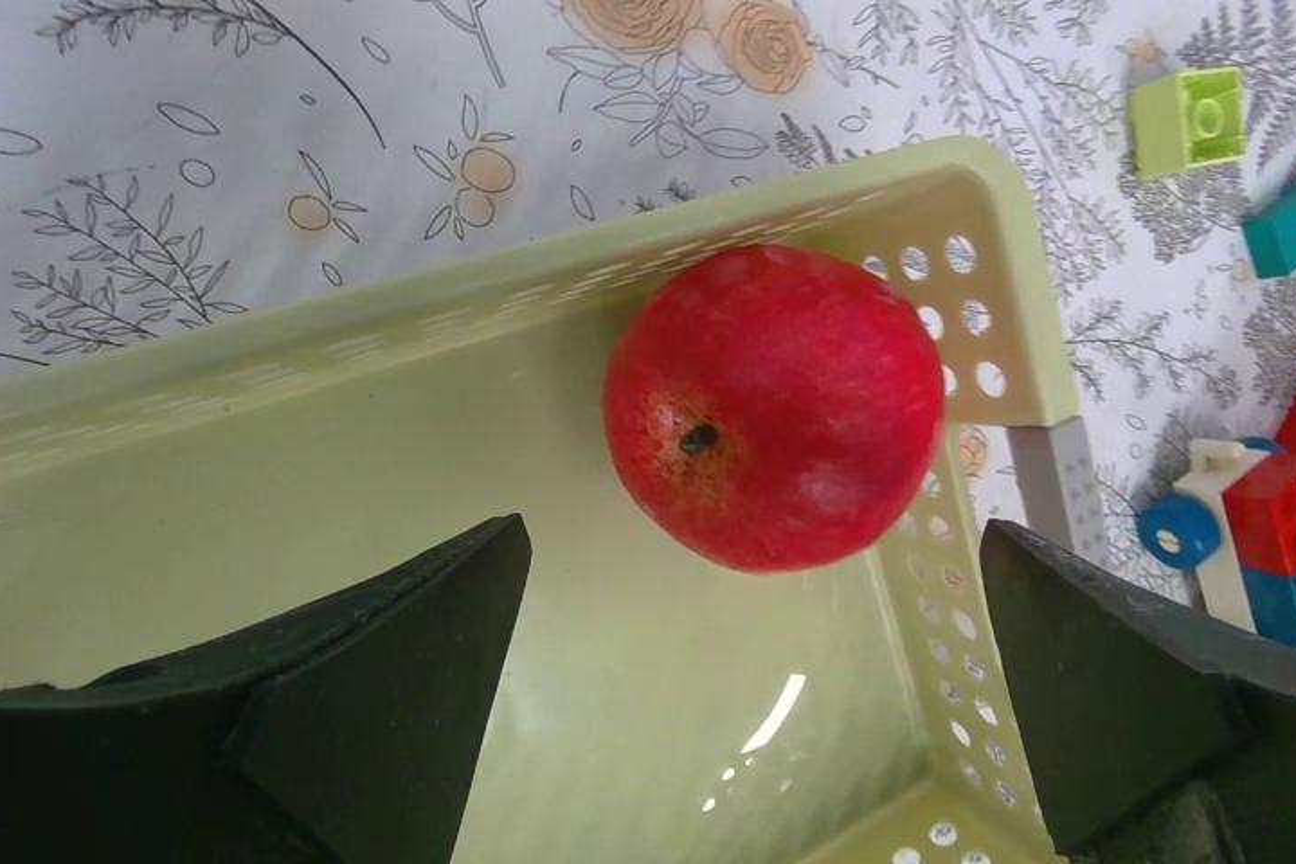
Question: To grasp the red fruit, what opening width is needed? Answer in a sentence.
Answer: Width-wise, the red fruit comes in at 7.0 cm.

